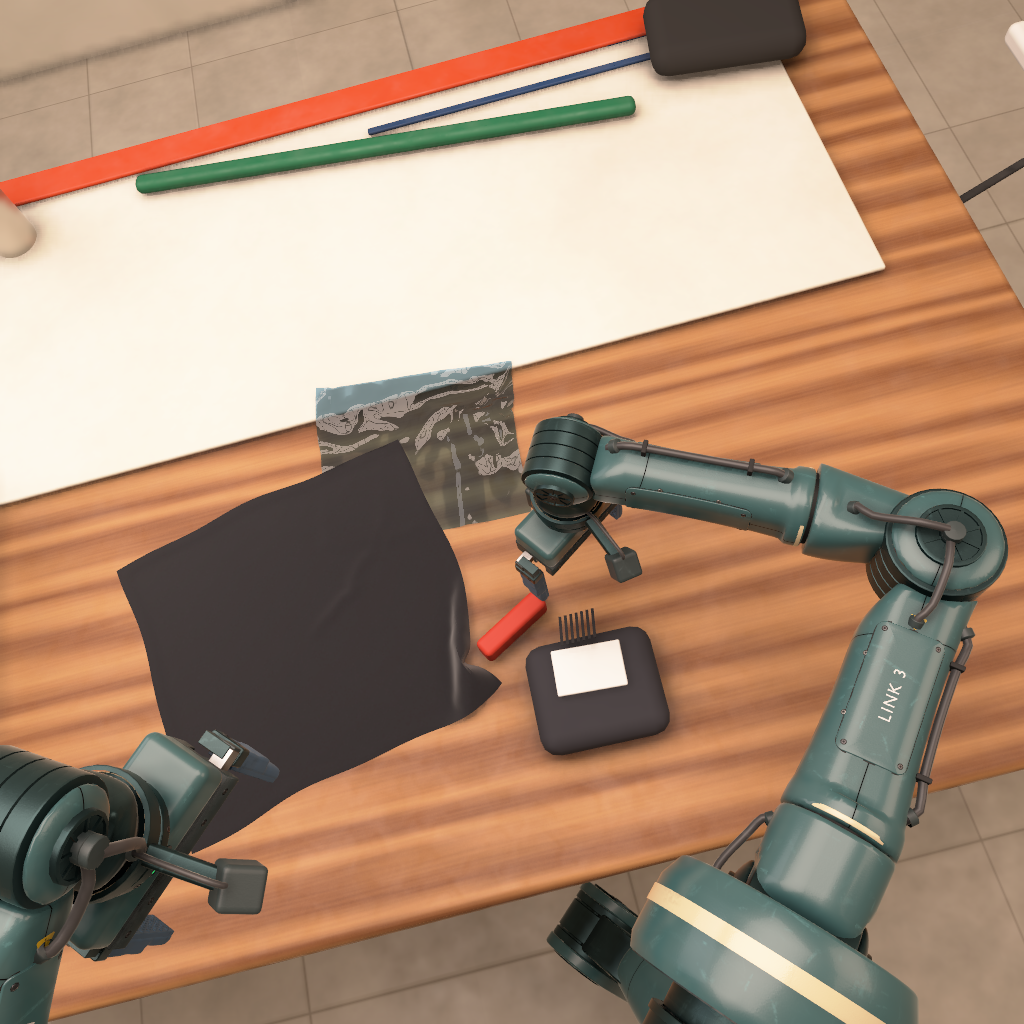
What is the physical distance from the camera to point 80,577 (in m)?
1.128

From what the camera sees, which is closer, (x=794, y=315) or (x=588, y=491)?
(x=588, y=491)

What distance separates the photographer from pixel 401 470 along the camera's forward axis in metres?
1.133

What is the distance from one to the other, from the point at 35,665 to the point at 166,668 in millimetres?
166

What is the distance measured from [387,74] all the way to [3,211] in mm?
1454

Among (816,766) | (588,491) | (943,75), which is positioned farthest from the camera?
(943,75)

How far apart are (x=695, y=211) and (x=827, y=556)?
66.7 centimetres

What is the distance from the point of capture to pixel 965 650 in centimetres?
65.8

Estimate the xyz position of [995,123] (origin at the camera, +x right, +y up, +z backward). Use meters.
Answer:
(1.147, 0.921, -2.156)

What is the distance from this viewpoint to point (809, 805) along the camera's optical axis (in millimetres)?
614

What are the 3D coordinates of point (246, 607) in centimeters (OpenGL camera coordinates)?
(-31.7, -11.4, -108.5)

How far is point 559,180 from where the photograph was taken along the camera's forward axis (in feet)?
4.171

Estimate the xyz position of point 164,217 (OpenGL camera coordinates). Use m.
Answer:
(-0.508, 0.431, -1.330)

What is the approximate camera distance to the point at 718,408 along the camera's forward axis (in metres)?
1.116

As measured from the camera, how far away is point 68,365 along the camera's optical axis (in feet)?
4.084

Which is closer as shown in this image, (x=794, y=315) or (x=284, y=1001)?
(x=794, y=315)

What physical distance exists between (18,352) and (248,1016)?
1175 mm

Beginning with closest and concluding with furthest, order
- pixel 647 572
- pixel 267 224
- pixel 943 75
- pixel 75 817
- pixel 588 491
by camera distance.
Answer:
1. pixel 75 817
2. pixel 588 491
3. pixel 647 572
4. pixel 267 224
5. pixel 943 75

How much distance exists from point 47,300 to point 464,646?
2.644 ft

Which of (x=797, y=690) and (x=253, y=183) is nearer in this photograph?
(x=797, y=690)

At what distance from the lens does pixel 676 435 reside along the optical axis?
3.638 feet

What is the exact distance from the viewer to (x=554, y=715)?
3.131ft

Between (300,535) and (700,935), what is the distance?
712 millimetres
